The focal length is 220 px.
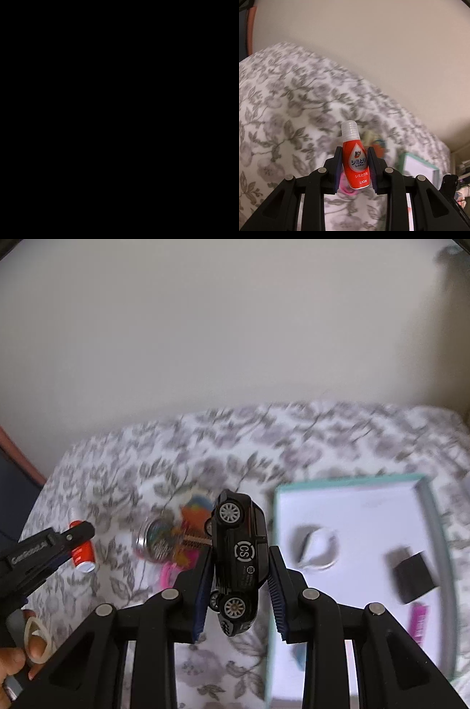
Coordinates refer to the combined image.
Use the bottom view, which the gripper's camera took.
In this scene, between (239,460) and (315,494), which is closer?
(315,494)

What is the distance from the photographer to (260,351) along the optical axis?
1.308 ft

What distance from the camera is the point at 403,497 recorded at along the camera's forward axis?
256 mm

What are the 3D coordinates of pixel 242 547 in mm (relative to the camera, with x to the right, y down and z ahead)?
(3, 35, 103)

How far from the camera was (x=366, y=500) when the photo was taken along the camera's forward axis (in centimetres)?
27.3

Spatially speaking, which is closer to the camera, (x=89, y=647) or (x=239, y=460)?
(x=89, y=647)

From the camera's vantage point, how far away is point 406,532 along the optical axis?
22.6 centimetres

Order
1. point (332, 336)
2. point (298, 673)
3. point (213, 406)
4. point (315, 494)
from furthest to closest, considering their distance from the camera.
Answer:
1. point (213, 406)
2. point (332, 336)
3. point (315, 494)
4. point (298, 673)

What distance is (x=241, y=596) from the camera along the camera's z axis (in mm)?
92

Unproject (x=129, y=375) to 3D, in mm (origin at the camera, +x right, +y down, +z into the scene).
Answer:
(-274, -265, 497)

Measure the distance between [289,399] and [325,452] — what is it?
170 millimetres

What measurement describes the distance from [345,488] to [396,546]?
4.30 inches

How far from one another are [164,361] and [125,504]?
0.33m

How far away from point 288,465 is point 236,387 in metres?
0.23

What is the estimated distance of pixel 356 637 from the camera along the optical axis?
0.06 metres

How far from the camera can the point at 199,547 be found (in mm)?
265

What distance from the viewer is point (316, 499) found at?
0.30m

